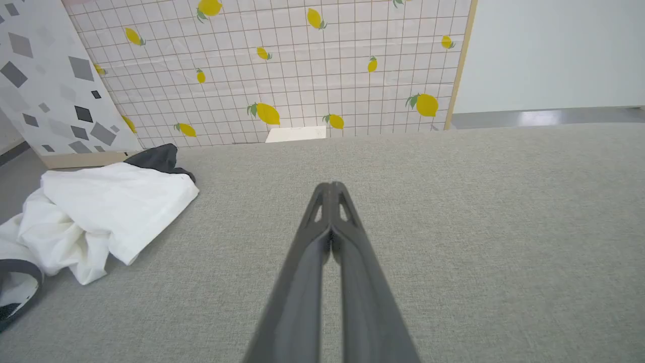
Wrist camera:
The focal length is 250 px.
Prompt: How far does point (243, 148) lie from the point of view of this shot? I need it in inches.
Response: The camera is 17.3 inches from point (243, 148).

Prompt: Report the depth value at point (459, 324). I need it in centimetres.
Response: It's roughly 18.7 centimetres from the lens.

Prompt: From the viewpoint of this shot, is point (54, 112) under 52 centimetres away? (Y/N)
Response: N

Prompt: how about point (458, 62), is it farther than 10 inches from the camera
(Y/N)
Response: Y

